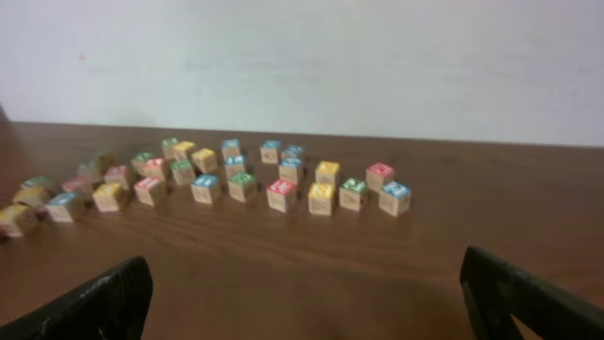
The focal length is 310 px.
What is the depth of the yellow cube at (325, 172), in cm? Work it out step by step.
Real size ≈ 3.5 cm
Edges: (315, 171), (339, 174)
Size in the image = √((339 − 315)² + (174 − 171)²) = 24 px
Distance = focal length × real size ÷ size in the image = 310 × 3.5 ÷ 24 = 45.2 cm
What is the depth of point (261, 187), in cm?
47.9
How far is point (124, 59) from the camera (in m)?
0.668
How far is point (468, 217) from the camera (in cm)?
38.9
